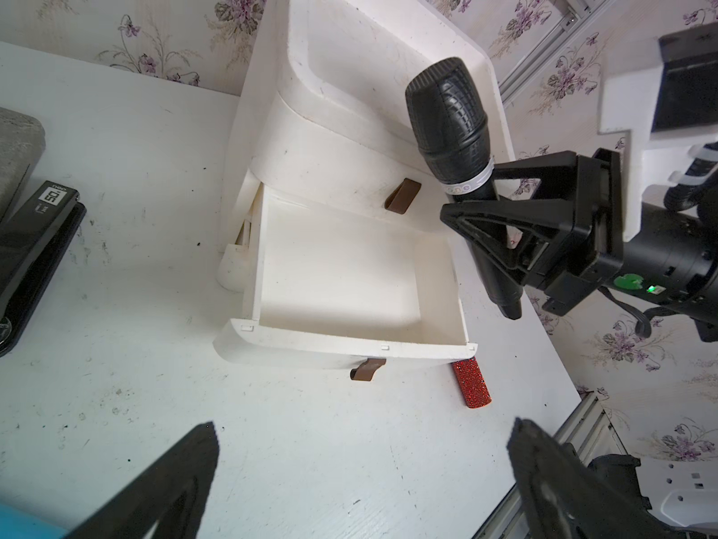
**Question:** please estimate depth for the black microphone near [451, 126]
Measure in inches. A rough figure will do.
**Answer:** 7 inches.

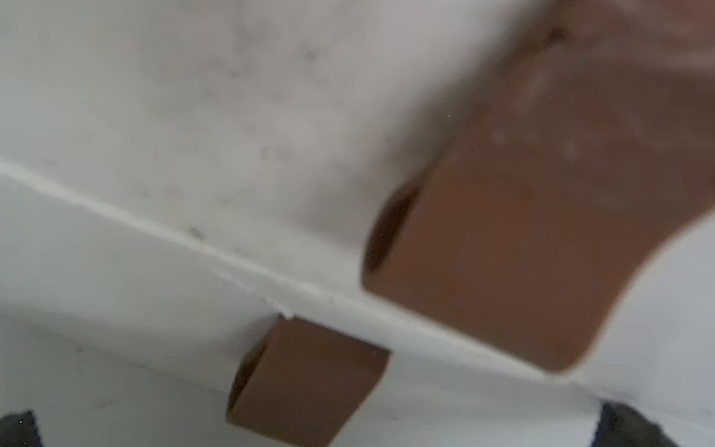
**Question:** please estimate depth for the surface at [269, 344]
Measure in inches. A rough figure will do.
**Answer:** 4 inches.

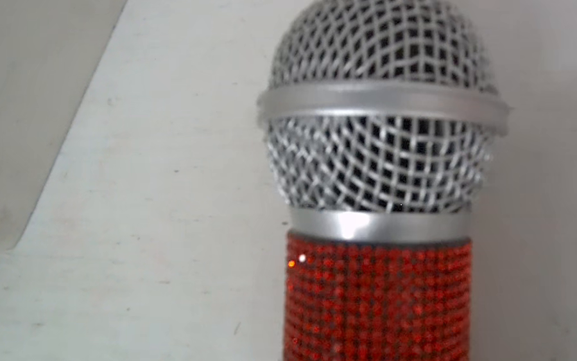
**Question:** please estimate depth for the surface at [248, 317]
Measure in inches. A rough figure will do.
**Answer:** 5 inches.

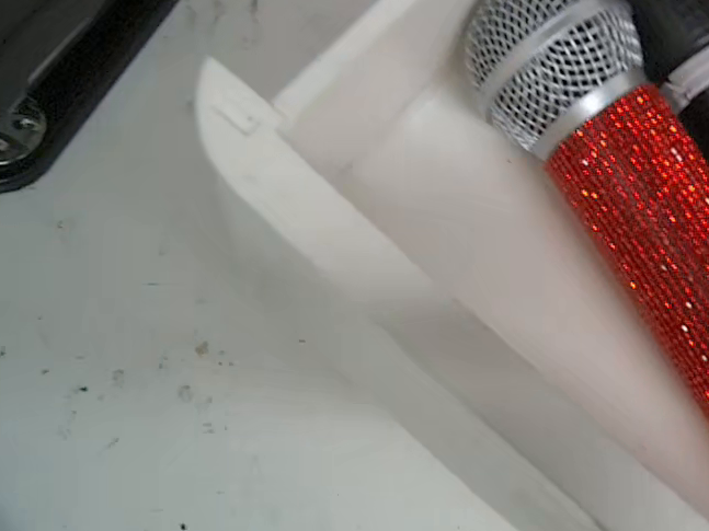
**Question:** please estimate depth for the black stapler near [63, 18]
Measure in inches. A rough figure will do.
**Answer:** 11 inches.

